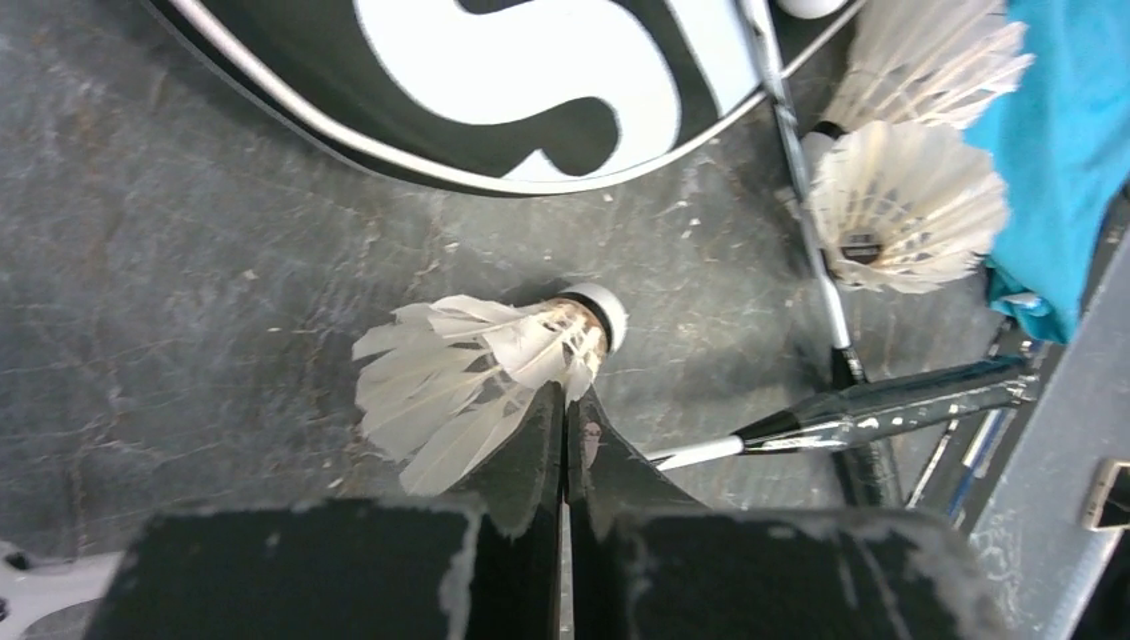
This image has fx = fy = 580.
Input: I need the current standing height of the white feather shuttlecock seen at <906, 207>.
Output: Around 7.0 cm
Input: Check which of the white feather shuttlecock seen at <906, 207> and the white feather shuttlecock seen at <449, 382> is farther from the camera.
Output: The white feather shuttlecock seen at <906, 207>
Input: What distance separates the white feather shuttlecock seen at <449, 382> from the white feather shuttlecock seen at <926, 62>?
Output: Around 20.6 cm
